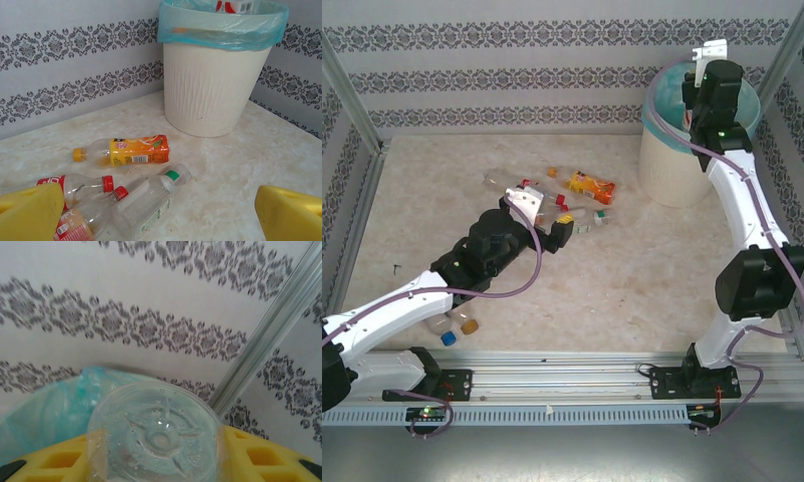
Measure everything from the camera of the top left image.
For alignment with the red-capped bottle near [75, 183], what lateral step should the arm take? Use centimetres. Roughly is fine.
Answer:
Left 15 centimetres
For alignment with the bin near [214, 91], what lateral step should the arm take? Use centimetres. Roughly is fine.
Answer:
Right 12 centimetres
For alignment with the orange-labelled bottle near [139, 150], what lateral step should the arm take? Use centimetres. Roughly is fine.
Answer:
Left 4 centimetres
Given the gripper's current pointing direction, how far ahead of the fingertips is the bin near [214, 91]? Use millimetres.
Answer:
About 342 millimetres
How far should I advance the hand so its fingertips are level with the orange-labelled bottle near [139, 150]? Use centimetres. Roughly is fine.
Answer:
About 28 centimetres
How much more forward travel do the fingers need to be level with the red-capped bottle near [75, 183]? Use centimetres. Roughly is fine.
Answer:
About 20 centimetres
